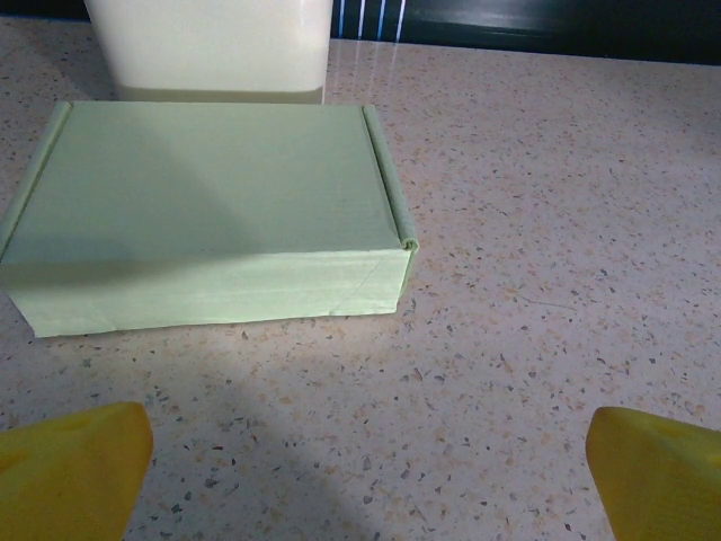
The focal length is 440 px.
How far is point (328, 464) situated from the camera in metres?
0.155

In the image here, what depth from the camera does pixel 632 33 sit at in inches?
17.59

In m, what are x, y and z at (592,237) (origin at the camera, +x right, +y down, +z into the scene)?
(0.133, -0.019, 0.251)

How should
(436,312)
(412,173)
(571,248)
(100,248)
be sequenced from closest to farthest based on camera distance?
(100,248)
(436,312)
(571,248)
(412,173)

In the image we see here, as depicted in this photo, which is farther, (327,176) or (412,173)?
(412,173)

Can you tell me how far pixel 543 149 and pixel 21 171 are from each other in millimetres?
320

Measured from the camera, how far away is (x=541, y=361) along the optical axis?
0.633 ft

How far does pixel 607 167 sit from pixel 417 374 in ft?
0.722

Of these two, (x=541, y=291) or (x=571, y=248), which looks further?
(x=571, y=248)

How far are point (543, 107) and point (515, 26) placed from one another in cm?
14.0

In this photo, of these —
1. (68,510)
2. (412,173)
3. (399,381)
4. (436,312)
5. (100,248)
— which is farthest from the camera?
(412,173)

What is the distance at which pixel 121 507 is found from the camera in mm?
84

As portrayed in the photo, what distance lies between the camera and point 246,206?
0.570 ft

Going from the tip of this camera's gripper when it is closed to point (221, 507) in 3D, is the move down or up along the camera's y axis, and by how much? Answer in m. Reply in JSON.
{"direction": "down", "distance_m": 0.044}

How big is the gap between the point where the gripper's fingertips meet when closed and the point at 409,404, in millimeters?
84

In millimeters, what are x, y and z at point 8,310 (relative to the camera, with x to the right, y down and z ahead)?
(-146, 17, 180)

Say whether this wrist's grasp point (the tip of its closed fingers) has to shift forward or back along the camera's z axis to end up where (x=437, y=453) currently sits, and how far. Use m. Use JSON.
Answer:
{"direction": "forward", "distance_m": 0.069}

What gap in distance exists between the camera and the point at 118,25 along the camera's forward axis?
0.683ft

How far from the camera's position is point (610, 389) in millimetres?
188

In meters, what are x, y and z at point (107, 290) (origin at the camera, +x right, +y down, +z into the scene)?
(-0.093, 0.007, 0.160)

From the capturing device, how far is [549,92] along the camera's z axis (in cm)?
36.2

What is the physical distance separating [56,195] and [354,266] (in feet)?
0.382

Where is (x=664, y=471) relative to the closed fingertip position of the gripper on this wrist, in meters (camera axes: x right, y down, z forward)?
(0.048, -0.002, -0.023)

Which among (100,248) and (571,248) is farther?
(571,248)

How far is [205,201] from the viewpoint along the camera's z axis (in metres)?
0.173

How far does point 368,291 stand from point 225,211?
0.217 ft

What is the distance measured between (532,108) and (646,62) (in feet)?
0.629
